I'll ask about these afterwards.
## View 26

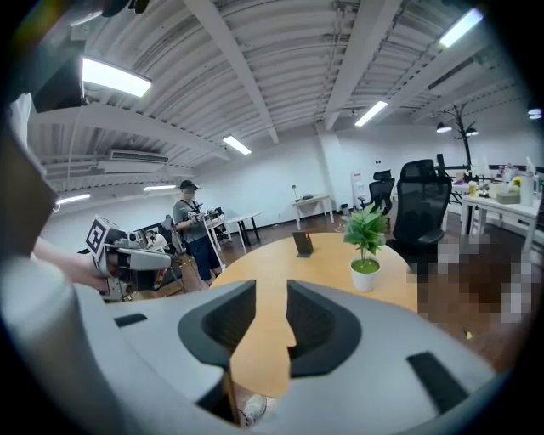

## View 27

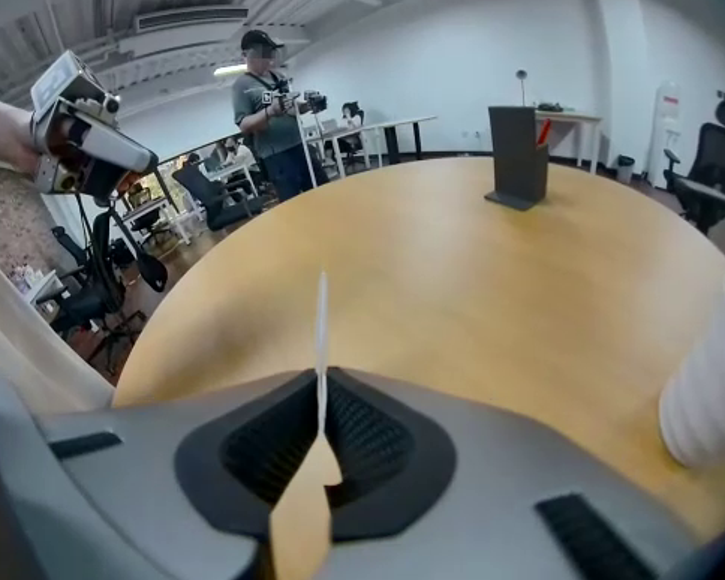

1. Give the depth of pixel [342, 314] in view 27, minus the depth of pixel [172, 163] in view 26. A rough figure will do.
-3.2 metres.
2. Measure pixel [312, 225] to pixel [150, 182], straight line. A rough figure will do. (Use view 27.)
5.5 metres.
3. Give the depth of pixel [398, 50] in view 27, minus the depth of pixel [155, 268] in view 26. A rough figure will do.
2.3 metres.
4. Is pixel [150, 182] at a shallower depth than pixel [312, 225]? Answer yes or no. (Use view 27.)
No.
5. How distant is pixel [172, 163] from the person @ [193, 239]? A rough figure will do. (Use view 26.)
3.6 metres.
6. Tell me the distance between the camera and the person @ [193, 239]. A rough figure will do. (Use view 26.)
1.5 metres.
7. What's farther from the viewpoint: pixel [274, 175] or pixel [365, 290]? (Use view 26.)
Pixel [274, 175].
